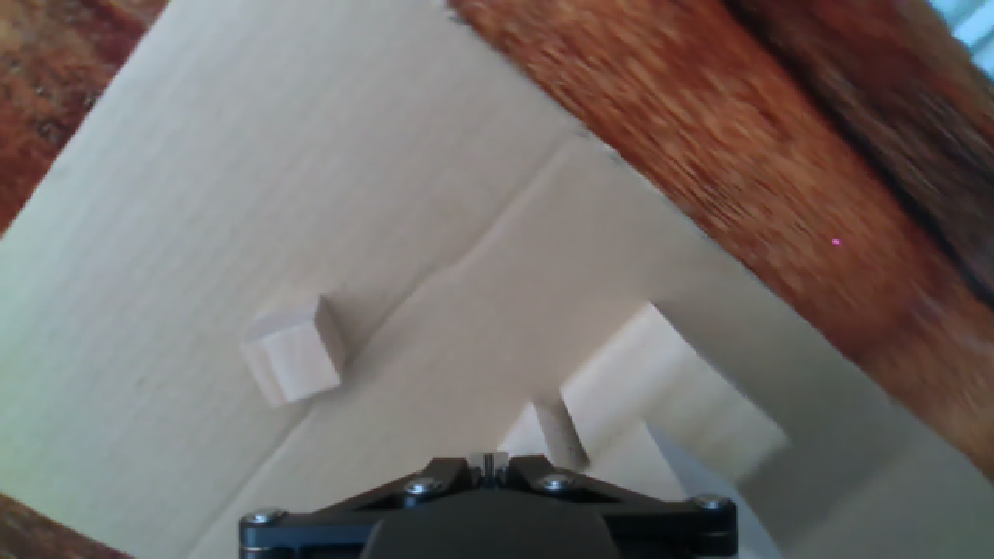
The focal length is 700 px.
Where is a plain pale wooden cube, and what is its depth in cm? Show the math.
Position in the image: (291, 343)
Opposite edges: (279, 312), (310, 395)
Apparent span = sqrt((310 - 279)**2 + (395 - 312)**2) = 89 px
Real span ~ 3.7 cm
Distance from the camera = focal length * real span / apparent span = 700 * 3.7 / 89 = 29.1 cm
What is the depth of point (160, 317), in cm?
29.8
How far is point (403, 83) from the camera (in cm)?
27.9
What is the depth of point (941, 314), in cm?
35.5
